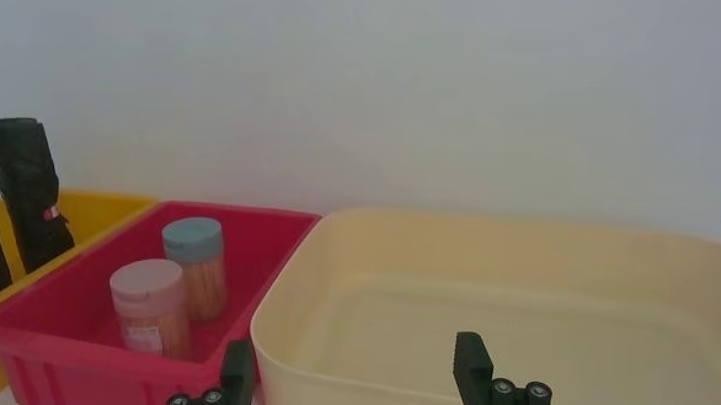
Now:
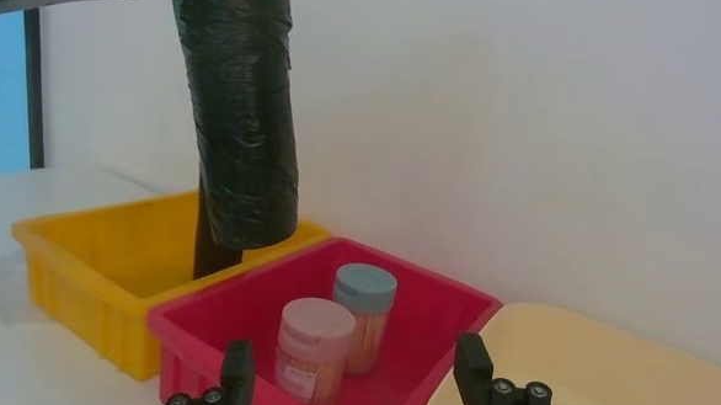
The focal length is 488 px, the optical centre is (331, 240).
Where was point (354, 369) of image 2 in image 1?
[207, 314]
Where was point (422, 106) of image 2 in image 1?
[204, 56]
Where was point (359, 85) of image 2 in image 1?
[139, 49]
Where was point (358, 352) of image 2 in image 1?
[204, 298]
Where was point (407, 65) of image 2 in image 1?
[178, 19]
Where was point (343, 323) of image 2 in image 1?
[170, 274]
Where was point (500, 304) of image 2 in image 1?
[319, 217]
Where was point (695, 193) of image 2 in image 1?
[443, 81]
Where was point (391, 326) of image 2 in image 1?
[237, 267]
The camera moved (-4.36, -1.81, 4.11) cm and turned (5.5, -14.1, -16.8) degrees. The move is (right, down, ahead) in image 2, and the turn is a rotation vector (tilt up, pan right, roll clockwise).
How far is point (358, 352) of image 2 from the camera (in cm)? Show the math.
In image 1: (204, 298)
Lens distortion: small
Corrected for the turn = (204, 298) rotated by (-5.5, 14.1, 16.8) degrees = (307, 321)
Shift in x = 307 - 358 = -51 px
Pixels from centre = 307 - 331 = -24 px
Depth = (focal length * move right - pixels from centre * move ahead) / shift = (488 * (-4.36) - (-24) * 4.11) / (-51) = (-2127.68 - (-98.64)) / (-51) = -2029.04 / (-51) = 39.8 cm
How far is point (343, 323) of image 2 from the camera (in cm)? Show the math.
In image 1: (170, 274)
Lens distortion: small
Corrected for the turn = (170, 274) rotated by (-5.5, 14.1, 16.8) degrees = (284, 289)
Shift in x = 284 - 343 = -59 px
Pixels from centre = 284 - 331 = -47 px
Depth = (focal length * move right - pixels from centre * move ahead) / shift = (488 * (-4.36) - (-47) * 4.11) / (-59) = (-2127.68 - (-193.17)) / (-59) = -1934.51 / (-59) = 32.8 cm
